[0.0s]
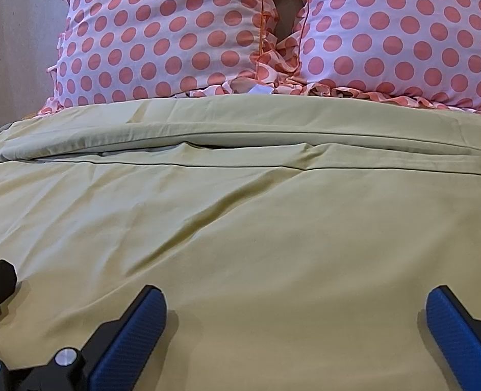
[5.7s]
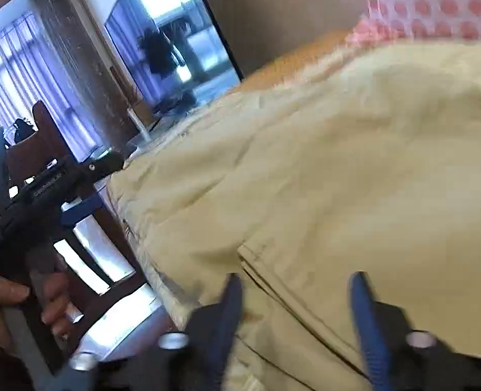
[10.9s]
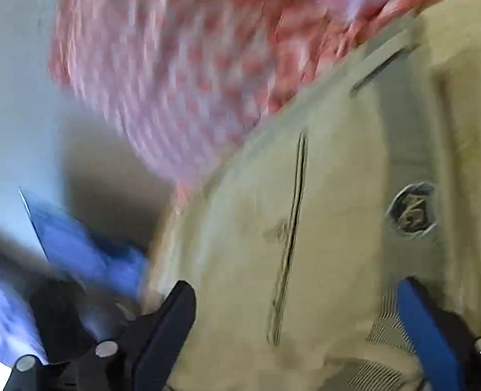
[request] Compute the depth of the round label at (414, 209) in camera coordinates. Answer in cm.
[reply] 11.0 centimeters
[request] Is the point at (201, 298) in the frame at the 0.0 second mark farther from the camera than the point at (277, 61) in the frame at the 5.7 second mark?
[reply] No
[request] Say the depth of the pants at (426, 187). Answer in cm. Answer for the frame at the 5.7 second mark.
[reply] 14.6 centimeters
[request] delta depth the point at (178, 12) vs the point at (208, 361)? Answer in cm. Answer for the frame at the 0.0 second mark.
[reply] 34.7 centimeters
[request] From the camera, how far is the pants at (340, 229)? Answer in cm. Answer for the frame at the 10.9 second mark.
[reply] 14.7 centimeters
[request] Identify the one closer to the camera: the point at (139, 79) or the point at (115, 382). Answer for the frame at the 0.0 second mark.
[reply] The point at (115, 382)
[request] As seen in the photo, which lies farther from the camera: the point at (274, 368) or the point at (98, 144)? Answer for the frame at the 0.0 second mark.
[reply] The point at (98, 144)
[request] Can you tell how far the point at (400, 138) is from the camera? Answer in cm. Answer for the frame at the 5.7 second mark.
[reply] 18.7 centimeters
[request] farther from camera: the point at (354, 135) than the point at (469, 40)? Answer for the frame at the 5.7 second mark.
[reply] No
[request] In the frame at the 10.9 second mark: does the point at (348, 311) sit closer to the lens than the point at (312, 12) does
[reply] Yes
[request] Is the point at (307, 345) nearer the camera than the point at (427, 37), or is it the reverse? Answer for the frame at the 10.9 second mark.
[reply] The point at (307, 345)
